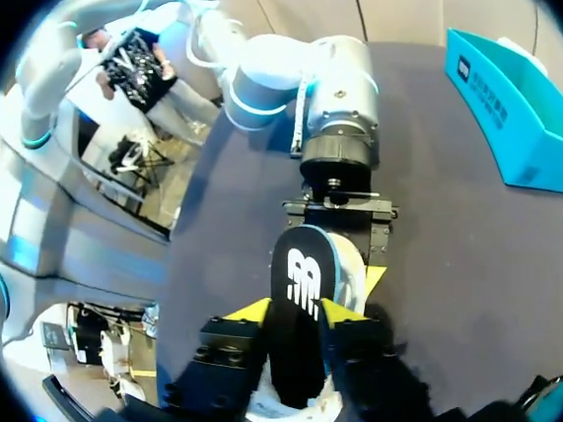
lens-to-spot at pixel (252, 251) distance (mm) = 313
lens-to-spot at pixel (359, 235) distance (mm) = 262
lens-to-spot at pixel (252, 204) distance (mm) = 351
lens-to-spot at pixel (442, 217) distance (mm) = 223
